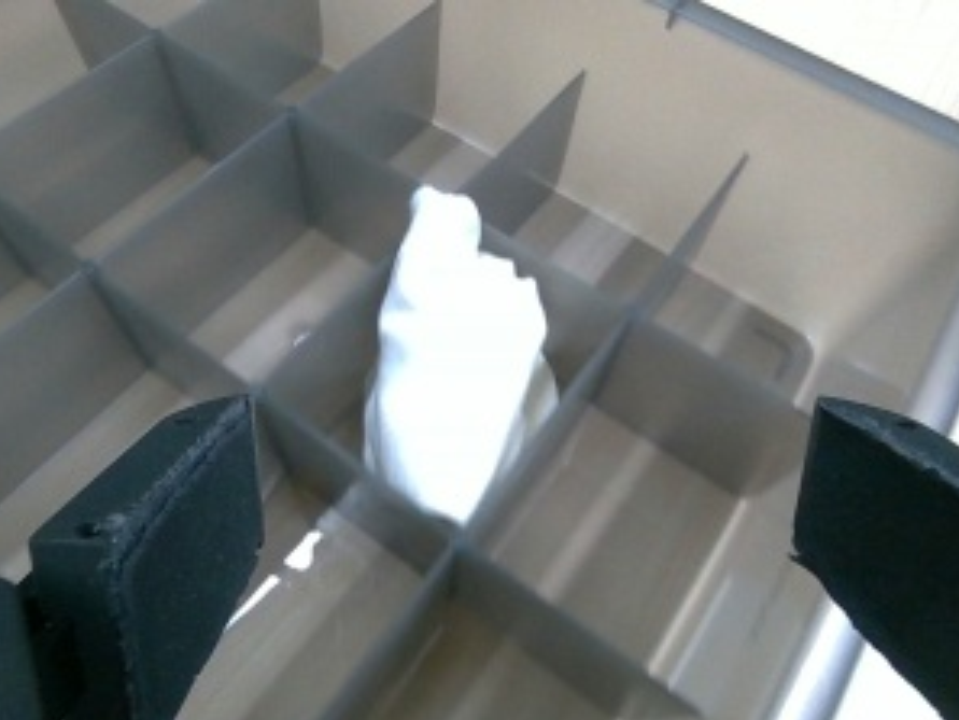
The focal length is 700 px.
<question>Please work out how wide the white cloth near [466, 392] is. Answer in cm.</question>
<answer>4.9cm</answer>
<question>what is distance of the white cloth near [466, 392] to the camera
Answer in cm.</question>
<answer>16.7cm</answer>
